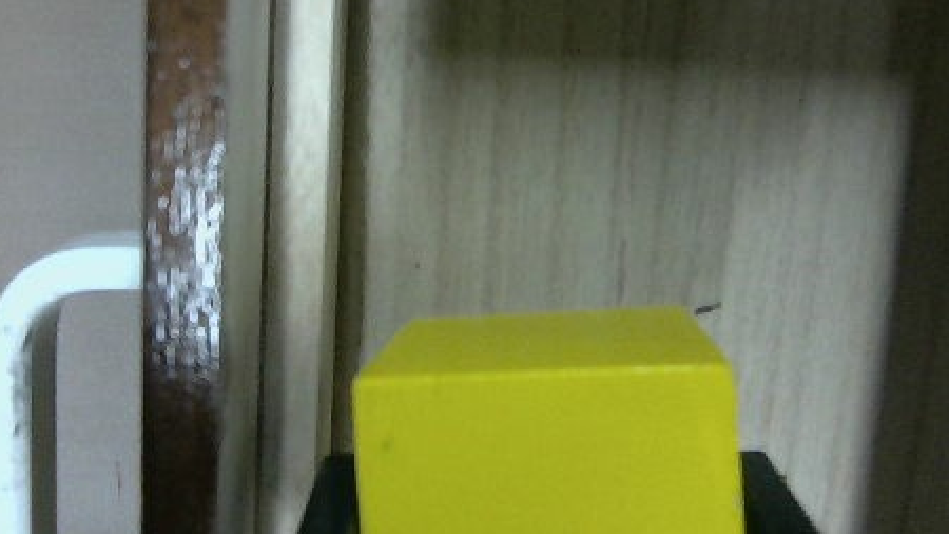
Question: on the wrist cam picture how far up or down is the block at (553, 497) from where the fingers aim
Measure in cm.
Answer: 1.7 cm up

